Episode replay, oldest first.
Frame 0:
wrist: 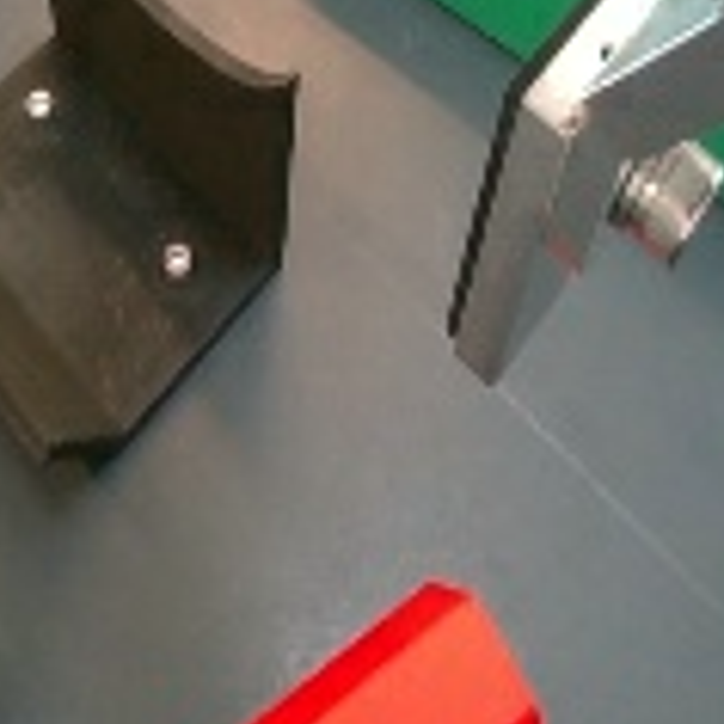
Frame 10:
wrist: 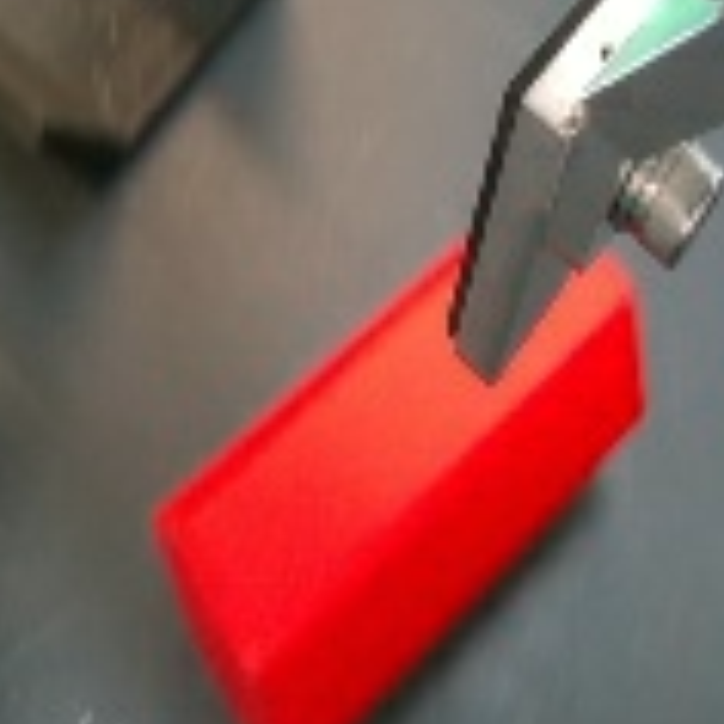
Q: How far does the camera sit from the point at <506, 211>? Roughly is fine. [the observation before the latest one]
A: I'd say 13 cm.
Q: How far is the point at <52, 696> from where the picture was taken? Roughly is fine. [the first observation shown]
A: Roughly 27 cm.
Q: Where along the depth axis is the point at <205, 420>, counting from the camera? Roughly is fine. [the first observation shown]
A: Around 32 cm.
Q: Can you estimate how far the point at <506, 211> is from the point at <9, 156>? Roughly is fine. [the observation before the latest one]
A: roughly 26 cm
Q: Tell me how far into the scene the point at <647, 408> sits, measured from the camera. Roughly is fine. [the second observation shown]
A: 25 cm or so.
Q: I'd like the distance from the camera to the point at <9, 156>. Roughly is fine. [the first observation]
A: 34 cm from the camera.
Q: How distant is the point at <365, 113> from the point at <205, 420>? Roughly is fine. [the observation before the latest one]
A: Close to 12 cm.
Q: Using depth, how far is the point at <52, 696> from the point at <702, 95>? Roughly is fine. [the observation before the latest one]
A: Around 23 cm, point to point.
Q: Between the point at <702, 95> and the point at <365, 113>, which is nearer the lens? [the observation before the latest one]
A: Going with the point at <702, 95>.
